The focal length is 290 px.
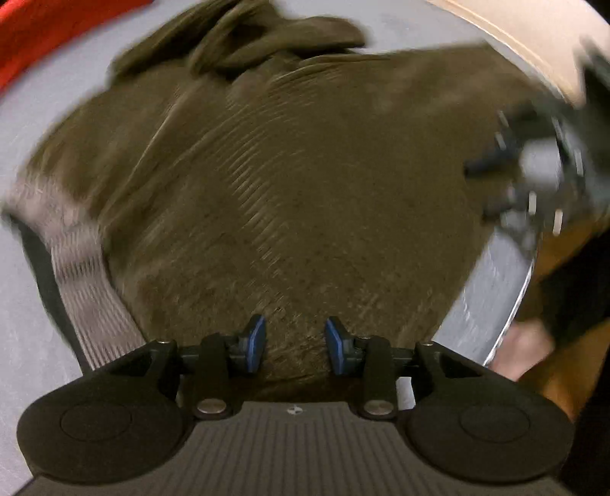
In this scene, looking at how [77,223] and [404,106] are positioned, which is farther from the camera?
[404,106]

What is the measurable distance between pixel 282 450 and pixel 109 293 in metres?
0.18

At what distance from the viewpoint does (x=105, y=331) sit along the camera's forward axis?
0.16 m

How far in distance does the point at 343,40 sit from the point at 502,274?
311 mm

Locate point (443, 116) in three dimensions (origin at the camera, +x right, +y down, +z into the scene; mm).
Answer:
(175, -163, 270)

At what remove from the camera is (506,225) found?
0.712 ft

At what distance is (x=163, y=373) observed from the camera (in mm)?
72

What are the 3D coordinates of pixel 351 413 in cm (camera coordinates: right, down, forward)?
(1.4, 3.7, 5.9)

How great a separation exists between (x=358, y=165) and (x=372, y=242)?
0.07m

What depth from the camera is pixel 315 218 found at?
0.20 metres

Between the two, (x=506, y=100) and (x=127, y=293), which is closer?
(x=127, y=293)

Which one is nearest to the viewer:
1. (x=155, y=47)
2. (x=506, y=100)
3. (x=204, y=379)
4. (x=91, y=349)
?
(x=204, y=379)

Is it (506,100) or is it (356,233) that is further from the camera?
(506,100)

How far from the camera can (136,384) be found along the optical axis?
6.2 centimetres

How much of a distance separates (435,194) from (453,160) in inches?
2.41

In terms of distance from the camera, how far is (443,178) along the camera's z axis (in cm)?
23.1

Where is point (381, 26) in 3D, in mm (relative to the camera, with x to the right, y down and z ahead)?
(172, -452, 402)

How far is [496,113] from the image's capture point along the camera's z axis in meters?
0.29

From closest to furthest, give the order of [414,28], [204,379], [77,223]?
[204,379], [77,223], [414,28]

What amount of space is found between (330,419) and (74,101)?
0.46 meters

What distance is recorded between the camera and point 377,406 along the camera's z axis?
0.06m

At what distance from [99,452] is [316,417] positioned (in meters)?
0.05

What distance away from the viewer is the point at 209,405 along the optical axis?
6.0 centimetres
